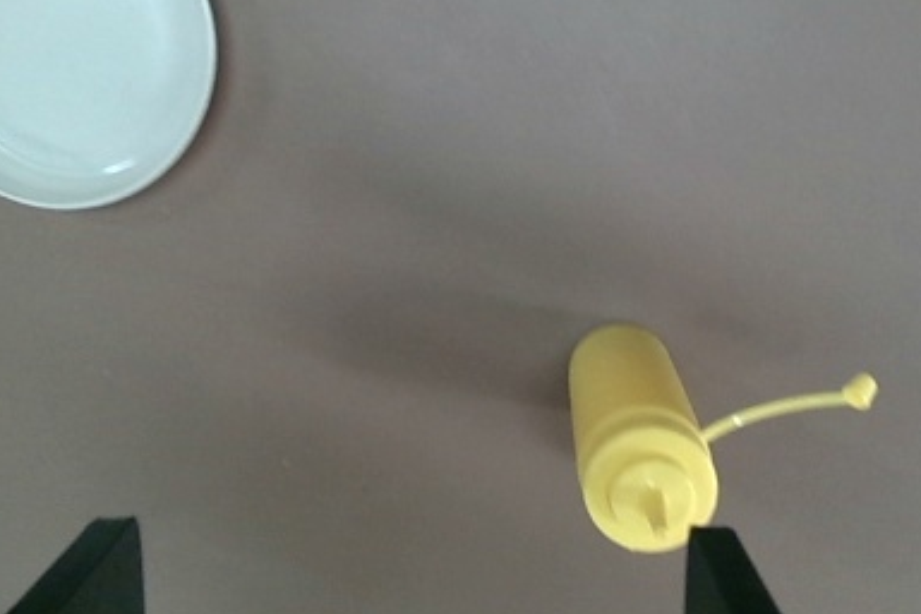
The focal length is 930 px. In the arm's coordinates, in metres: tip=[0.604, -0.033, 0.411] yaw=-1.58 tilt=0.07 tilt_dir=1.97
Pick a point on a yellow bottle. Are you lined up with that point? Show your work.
Yellow bottle: at (639, 440)
Going straight down, the gripper lands at: (500, 211)
Gap right in the image ~ 0.068 m
Gap up in the image ~ -0.083 m
Image right, in the arm's axes = (cos(yaw), sin(yaw)) = (cos(-1.58), sin(-1.58)) = (-0.009, -1.000)
Image up, in the arm's axes = (-sin(yaw), cos(yaw)) = (1.000, -0.009)
Move = gap right * image right + gap up * image up = 0.068 * (-0.009, -1.000) + (-0.083) * (1.000, -0.009) = (-0.084, -0.067) m
Goal = tip + move = (0.604, -0.033) + (-0.084, -0.067) = (0.520, -0.100) m
Distance to move = sqrt((-0.084)**2 + (-0.067)**2) = 0.107 m
Lined up (within 0.02 m)? 0.107 >= 0.02, so no
